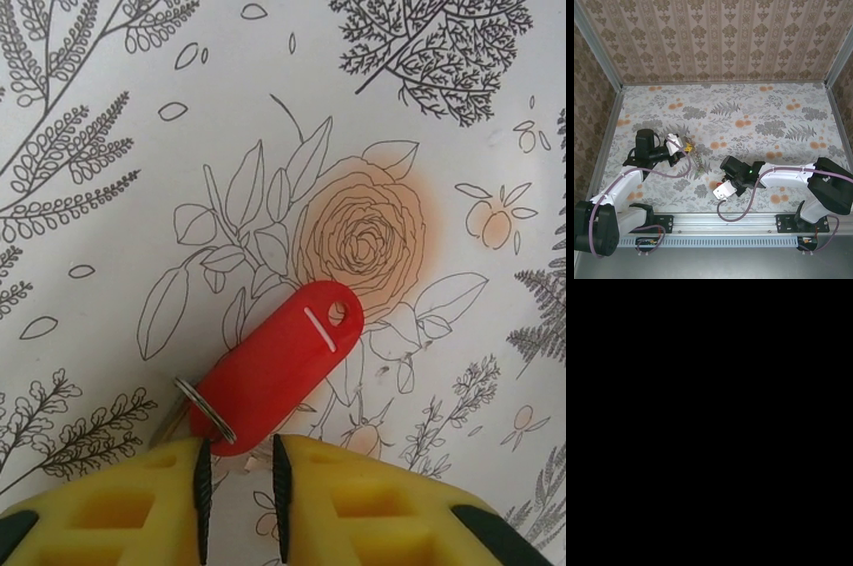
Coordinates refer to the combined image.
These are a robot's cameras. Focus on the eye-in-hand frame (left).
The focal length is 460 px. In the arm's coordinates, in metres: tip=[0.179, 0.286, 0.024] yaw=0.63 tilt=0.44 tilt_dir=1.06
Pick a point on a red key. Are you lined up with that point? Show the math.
Red key: at (286, 360)
Spot straight below the gripper: (231, 442)
Gap right in the image ≈ 0.014 m
Gap up in the image ≈ 0.016 m
Image right, in the arm's axes = (cos(yaw), sin(yaw)) = (cos(0.63), sin(0.63)) = (0.808, 0.589)
Image up, in the arm's axes = (-sin(yaw), cos(yaw)) = (-0.589, 0.808)
Move = gap right × image right + gap up × image up = 0.014 × (0.808, 0.589) + 0.016 × (-0.589, 0.808) = (0.002, 0.021) m
Goal = tip + move = (0.179, 0.286) + (0.002, 0.021) = (0.181, 0.307) m
Distance to move = √(0.002² + 0.021²) = 0.021 m
Lined up (within 0.02 m)? 0.021 ≥ 0.02, so no
